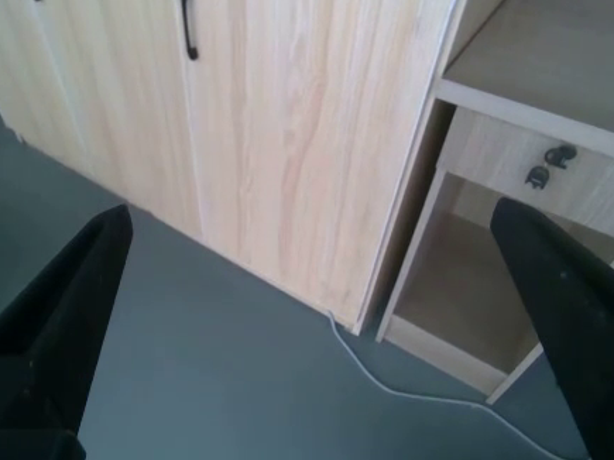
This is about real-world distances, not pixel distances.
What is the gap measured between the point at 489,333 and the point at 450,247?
8.61 inches

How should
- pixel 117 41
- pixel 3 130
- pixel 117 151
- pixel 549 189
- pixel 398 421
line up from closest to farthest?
pixel 549 189
pixel 117 41
pixel 398 421
pixel 117 151
pixel 3 130

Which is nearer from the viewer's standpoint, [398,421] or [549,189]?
[549,189]

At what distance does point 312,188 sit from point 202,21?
0.322 metres

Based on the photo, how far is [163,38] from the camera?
0.778 metres

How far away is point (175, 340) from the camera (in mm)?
1022

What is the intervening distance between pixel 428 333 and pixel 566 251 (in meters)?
0.922

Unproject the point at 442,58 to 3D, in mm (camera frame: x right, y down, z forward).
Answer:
(165, -210, 592)

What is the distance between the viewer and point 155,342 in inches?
39.99

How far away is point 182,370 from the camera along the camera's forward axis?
983mm

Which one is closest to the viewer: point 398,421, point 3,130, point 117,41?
point 117,41

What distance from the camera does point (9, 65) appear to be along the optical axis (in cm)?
107.9

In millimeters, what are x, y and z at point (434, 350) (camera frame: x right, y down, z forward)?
(267, 256, 1013)

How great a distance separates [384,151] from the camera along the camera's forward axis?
27.83 inches

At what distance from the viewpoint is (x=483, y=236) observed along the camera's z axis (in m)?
1.146

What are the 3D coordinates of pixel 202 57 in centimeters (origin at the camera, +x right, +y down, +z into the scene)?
(-17.2, -28.4, 76.0)

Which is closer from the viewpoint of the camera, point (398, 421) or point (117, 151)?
point (398, 421)

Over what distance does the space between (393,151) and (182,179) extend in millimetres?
498

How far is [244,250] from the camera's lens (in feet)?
3.439

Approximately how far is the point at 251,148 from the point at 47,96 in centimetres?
60.2

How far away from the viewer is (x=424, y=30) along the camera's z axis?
1.882 feet

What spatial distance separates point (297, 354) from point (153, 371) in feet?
1.030
